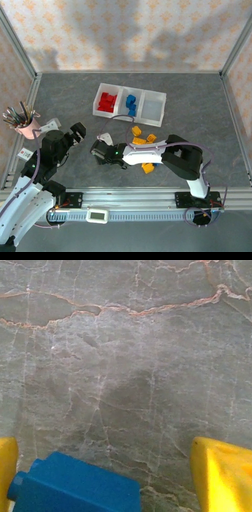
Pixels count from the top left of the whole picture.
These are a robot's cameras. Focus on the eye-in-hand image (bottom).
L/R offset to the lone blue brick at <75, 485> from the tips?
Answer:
0.4 inches to the left
